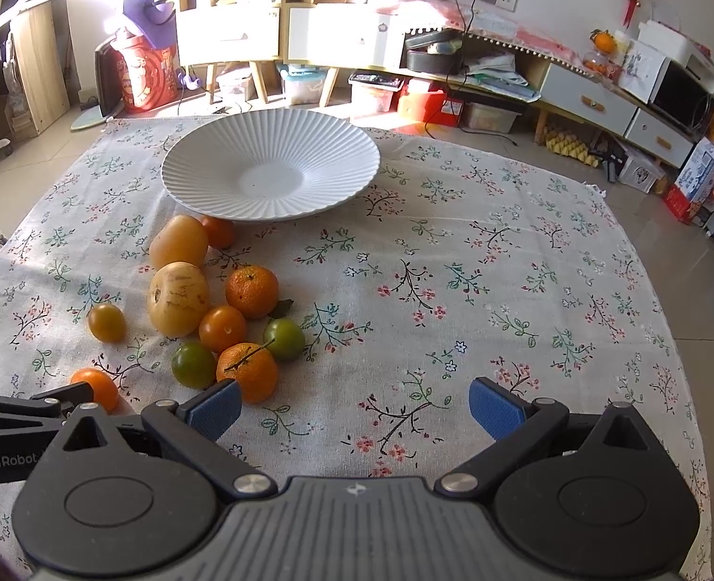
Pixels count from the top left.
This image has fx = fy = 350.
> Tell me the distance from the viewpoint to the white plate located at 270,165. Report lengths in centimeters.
35.3 cm, roughly.
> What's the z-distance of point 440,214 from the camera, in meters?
It's about 0.342 m away.
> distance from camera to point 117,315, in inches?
8.3 in or so.
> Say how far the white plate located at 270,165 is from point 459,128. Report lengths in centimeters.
About 108.6 cm.
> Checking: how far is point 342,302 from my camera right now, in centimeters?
Roughly 25.5 cm.
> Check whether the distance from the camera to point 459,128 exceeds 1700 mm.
Nope.
